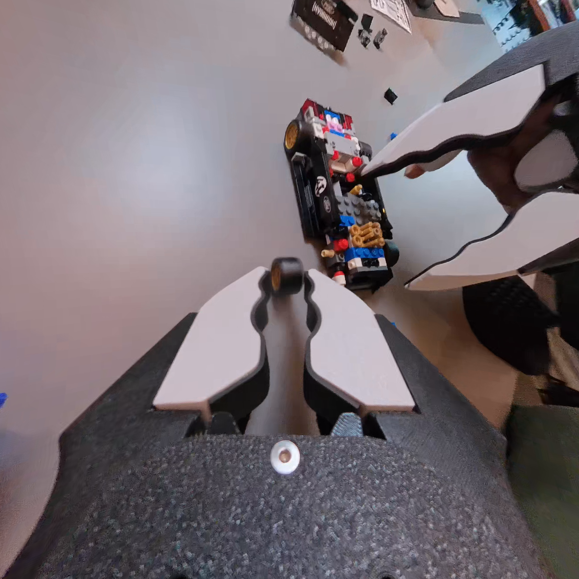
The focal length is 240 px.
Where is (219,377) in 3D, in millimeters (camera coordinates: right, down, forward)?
(-20, 25, 69)

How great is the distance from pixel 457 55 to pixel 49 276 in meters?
1.092

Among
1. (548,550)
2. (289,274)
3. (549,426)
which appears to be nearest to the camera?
(289,274)

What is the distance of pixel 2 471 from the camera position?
8.7 cm

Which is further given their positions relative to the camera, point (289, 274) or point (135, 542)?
point (289, 274)

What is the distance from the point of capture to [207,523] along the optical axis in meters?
0.041

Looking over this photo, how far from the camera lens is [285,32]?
23.7 cm

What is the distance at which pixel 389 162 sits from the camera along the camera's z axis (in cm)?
15.5

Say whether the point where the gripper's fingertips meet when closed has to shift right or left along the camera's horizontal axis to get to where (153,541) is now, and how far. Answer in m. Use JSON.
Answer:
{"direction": "left", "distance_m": 0.021}

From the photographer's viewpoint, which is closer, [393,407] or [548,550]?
[393,407]

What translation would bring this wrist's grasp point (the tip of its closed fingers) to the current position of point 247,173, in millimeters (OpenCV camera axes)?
(-29, -74, 31)

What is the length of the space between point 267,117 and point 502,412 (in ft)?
1.241

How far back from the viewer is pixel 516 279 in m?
0.325

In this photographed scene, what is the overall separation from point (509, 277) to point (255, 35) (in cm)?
39.3

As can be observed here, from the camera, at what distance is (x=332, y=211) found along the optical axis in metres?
0.169

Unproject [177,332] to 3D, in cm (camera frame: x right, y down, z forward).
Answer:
(-3.9, 1.5, 8.4)

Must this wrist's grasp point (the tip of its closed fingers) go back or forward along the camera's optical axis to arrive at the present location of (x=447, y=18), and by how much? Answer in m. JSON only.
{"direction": "forward", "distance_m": 0.610}

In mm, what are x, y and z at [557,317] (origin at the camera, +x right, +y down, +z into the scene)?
(367, 39, 332)

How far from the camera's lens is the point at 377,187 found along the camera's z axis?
20.0 centimetres

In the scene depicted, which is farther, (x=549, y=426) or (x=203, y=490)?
(x=549, y=426)

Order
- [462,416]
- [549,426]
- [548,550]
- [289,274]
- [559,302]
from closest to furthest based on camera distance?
1. [462,416]
2. [289,274]
3. [548,550]
4. [549,426]
5. [559,302]

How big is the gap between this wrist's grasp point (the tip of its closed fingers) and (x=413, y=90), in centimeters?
39.8

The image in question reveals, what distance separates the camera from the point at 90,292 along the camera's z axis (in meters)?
0.113

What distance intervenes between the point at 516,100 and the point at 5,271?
0.820 ft

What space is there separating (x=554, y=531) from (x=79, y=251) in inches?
13.42

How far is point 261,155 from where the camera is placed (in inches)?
7.29

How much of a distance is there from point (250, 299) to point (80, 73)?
163mm
